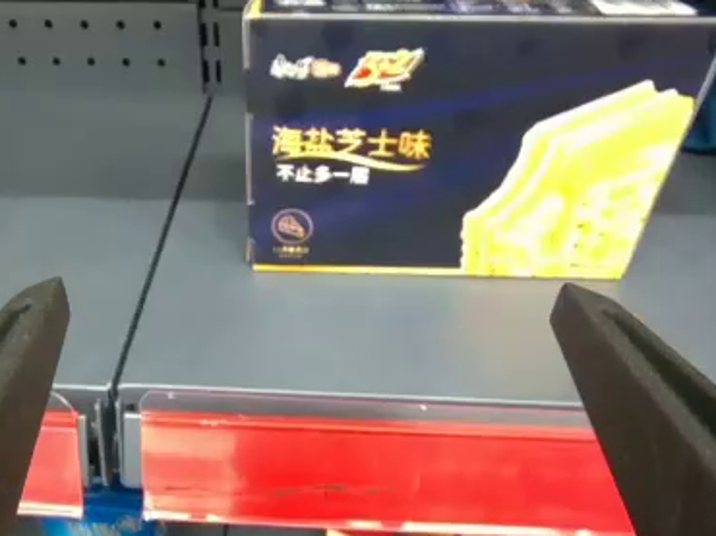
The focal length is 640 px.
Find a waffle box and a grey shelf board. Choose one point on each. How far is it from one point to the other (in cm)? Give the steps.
Waffle box: at (469, 120), depth ≈ 23.7 cm
Grey shelf board: at (382, 337), depth ≈ 24.9 cm
Gap in the image plane ≈ 8.7 cm
Depth gap = 24.9 − 23.7 = 1.2 cm
Total distance = √(gap in the image plane² + depth gap²) = √(8.7² + 1.2²) = 8.8 cm
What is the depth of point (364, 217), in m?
0.265
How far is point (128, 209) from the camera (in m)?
0.328
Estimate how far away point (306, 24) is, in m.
0.221
